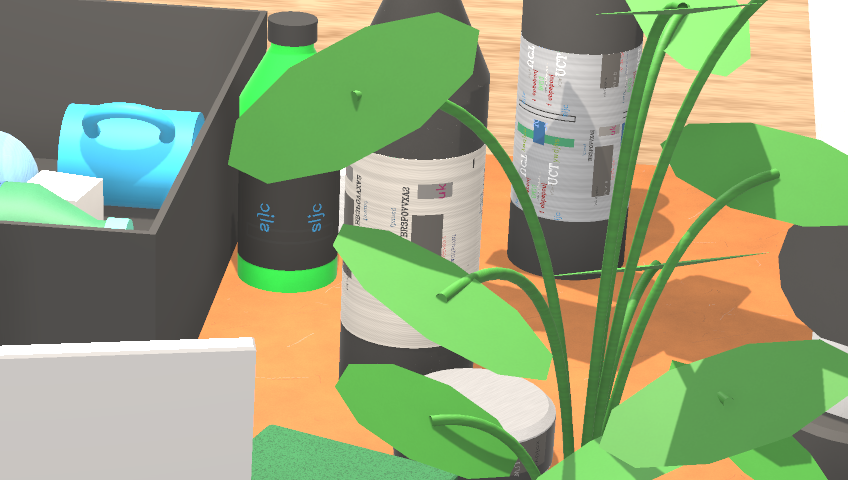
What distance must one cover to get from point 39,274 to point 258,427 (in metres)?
0.148

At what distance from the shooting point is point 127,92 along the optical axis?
153.5 cm

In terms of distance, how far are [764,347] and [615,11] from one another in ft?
2.073

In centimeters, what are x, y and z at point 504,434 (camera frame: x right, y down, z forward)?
(2.9, 7.1, 81.0)

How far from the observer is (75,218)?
1331 mm

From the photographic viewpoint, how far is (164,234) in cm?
116.7

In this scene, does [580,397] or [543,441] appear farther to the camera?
[580,397]

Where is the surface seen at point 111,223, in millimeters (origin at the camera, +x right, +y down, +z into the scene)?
(-187, -10, 1334)

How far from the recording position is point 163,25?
151.4 centimetres

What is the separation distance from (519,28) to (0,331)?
0.719 meters

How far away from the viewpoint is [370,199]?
118.9 cm

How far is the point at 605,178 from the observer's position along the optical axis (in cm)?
138.8

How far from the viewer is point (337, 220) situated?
1.381 meters

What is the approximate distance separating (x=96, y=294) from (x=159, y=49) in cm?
39.8

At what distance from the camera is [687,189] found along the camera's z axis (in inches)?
61.69

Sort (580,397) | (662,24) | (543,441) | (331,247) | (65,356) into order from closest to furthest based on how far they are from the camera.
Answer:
(662,24) < (65,356) < (543,441) < (580,397) < (331,247)

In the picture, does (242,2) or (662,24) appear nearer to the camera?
(662,24)
